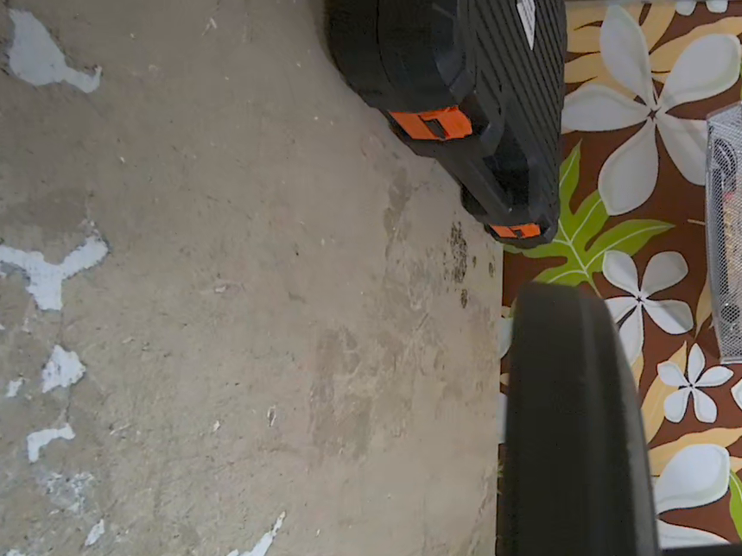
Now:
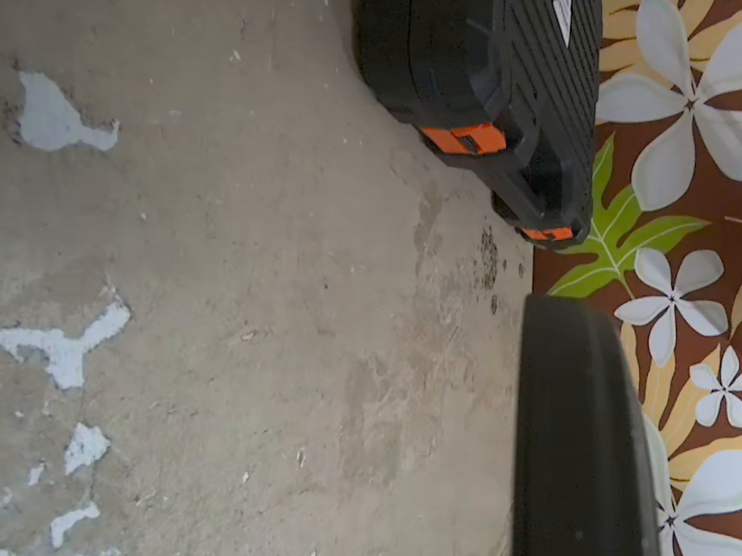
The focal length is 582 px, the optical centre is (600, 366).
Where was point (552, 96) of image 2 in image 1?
[517, 92]
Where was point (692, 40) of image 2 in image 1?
[653, 53]
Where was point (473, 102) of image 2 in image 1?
[439, 83]
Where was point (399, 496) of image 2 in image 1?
[369, 472]
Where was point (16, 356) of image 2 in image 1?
out of view
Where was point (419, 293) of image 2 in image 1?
[389, 275]
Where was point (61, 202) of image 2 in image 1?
[45, 134]
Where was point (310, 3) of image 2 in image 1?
out of view
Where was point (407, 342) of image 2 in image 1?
[377, 320]
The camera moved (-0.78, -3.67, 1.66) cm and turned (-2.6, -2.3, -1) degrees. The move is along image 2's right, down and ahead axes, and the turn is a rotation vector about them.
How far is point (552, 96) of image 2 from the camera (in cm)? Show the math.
In image 1: (517, 92)
Lens distortion: small, but non-square pixels can throw off triangulation
Estimated depth ≈ 46.3 cm
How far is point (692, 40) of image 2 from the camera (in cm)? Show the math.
In image 1: (653, 53)
Lens distortion: small, but non-square pixels can throw off triangulation
Estimated depth ≈ 74.0 cm
